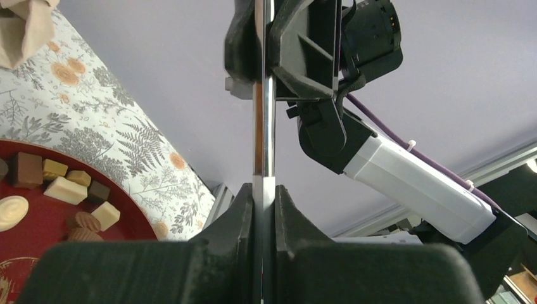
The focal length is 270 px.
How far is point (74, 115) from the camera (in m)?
0.395
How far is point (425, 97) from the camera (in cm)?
58.8
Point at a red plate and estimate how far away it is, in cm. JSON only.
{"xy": [40, 231], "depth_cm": 27.4}
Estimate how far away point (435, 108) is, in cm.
59.7
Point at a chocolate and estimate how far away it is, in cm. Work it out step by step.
Position in the image: (26, 161)
Edges: (27, 154), (27, 188)
Size in the image = 188 - 154 = 34 px
Physical size ≈ 3.7 cm
Depth = focal length * physical size / size in the image = 270 * 3.7 / 34 = 29.4 cm
